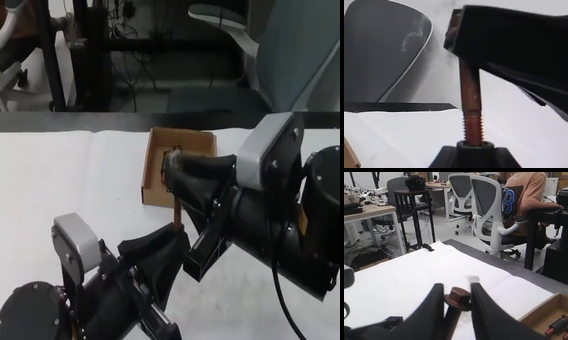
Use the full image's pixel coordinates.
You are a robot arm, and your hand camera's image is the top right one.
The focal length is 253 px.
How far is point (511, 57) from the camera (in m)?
0.103
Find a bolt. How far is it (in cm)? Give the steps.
Position in the image: (471, 101)
Edge pixels: (469, 65), (474, 145)
Span in the image = √((474 - 469)² + (145 - 65)²) = 80 px
Physical span ≈ 3.6 cm
Depth = focal length × physical span / span in the image = 253 × 3.6 / 80 = 11.4 cm
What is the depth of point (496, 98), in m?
0.788
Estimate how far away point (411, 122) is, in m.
0.582
